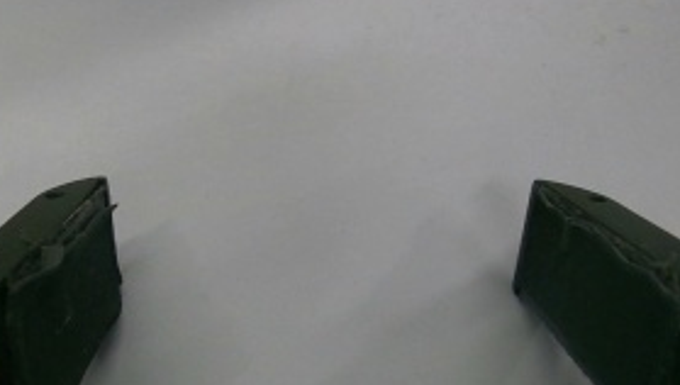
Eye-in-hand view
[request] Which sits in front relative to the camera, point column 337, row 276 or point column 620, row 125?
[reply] point column 337, row 276
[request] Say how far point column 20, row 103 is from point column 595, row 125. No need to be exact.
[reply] approx. 14 centimeters
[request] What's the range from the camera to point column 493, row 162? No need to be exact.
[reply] approx. 13 centimeters
